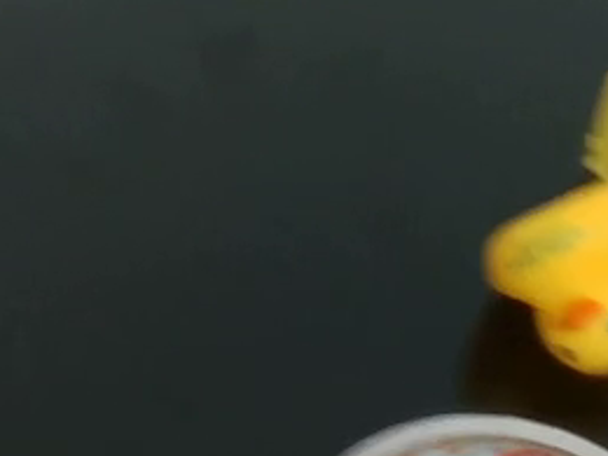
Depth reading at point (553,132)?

45.4 centimeters

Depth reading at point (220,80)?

45.7 centimeters

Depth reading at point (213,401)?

35.5 centimeters

